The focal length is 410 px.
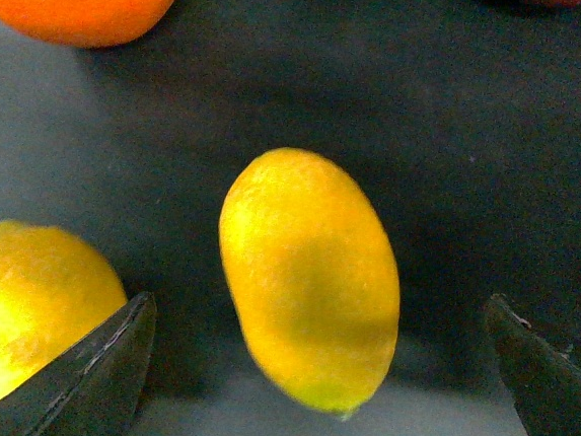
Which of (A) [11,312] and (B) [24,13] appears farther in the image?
(B) [24,13]

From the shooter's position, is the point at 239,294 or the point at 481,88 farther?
the point at 481,88

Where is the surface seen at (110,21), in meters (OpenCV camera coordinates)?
(-0.070, -0.077, 0.155)

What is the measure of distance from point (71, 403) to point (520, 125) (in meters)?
0.186

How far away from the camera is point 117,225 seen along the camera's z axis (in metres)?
0.169

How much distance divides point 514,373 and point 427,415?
65 mm

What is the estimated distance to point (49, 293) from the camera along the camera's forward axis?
11.2 centimetres

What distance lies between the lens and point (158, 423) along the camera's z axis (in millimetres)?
146

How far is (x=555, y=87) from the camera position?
17.6 centimetres

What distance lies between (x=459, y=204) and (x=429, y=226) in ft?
0.053

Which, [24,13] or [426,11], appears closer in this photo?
[24,13]

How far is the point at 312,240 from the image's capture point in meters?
0.114

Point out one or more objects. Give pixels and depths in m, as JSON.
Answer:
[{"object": "shelf", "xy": [436, 122], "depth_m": 0.176}, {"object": "lemon", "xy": [309, 279], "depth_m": 0.112}]

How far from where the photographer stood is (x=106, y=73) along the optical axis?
0.187m

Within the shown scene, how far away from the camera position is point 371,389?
0.118 metres

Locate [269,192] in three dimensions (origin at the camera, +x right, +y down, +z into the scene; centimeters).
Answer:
(-0.6, -0.8, 12.0)

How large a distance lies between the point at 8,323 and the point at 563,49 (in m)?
0.233

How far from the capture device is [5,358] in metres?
0.102
